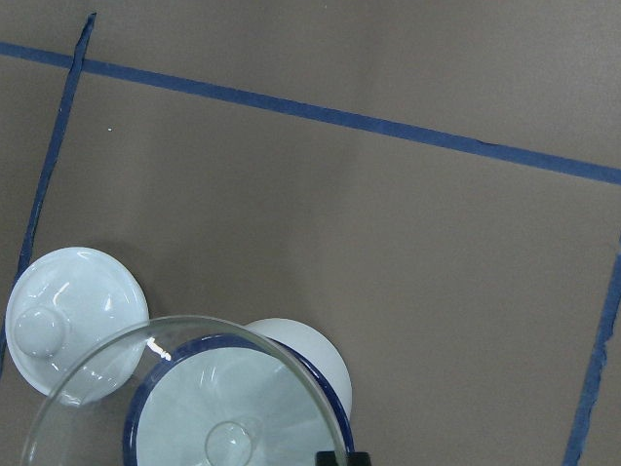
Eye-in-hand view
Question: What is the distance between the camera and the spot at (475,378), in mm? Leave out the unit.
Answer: 288

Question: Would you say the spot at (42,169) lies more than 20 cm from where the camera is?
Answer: yes

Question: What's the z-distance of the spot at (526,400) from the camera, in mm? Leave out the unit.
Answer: 283

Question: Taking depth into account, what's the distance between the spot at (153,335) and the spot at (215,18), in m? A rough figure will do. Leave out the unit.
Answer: 0.23

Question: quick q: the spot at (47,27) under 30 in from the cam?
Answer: yes

